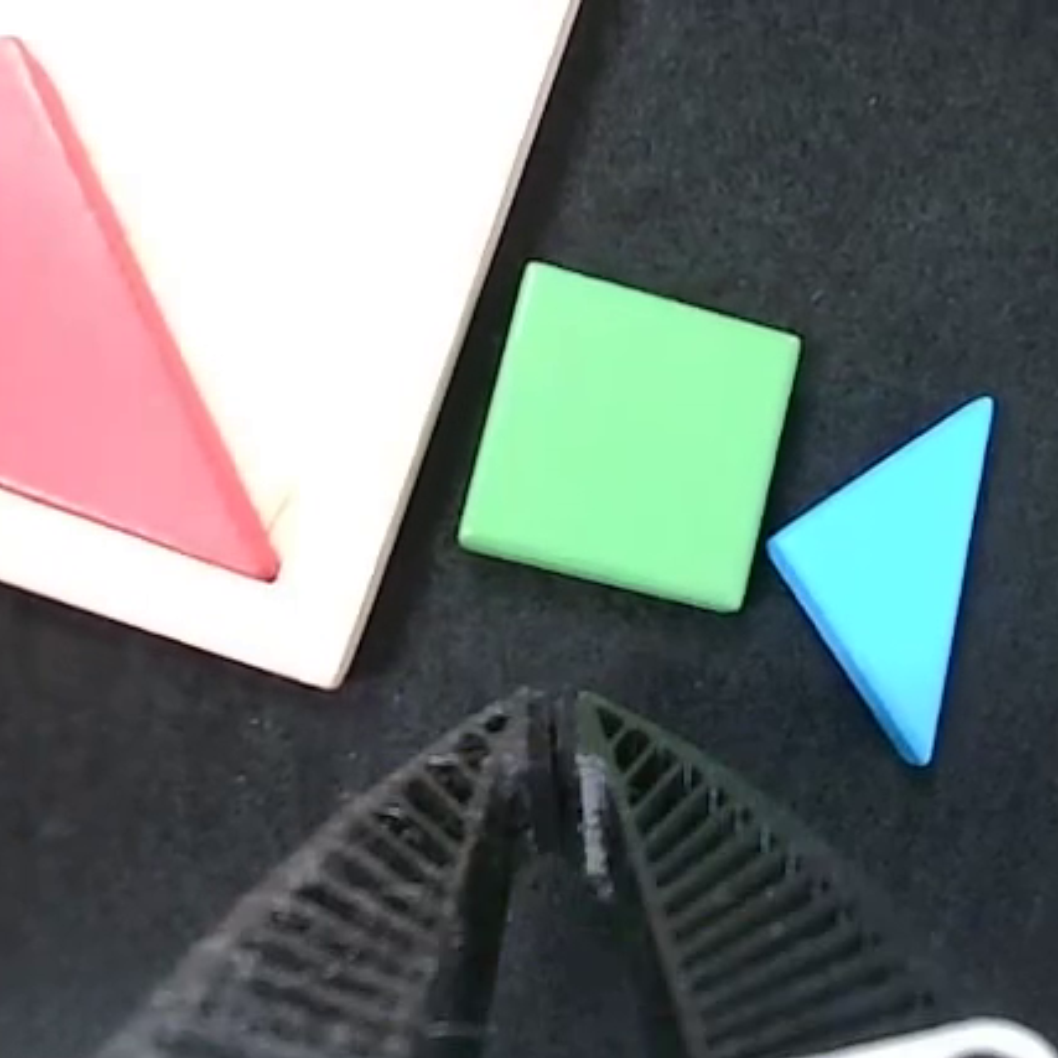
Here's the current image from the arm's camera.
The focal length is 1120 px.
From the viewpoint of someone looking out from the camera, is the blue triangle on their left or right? right
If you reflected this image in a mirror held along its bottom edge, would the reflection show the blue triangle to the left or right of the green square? right
